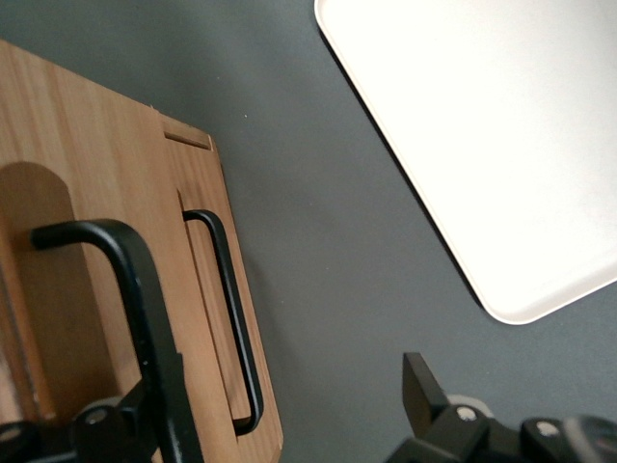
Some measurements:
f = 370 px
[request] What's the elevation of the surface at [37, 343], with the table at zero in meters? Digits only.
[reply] 0.278
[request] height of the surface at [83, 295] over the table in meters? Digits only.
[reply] 0.254
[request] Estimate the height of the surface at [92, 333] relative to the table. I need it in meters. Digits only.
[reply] 0.255
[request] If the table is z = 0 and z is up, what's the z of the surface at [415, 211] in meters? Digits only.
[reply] 0.000
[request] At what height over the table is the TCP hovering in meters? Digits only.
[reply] 0.234
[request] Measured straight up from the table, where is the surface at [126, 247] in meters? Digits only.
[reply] 0.267
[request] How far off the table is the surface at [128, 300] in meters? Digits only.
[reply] 0.271
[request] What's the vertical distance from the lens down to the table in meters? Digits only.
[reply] 0.379
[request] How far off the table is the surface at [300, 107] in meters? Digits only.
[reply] 0.000
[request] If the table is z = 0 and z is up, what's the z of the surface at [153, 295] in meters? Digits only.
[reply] 0.264
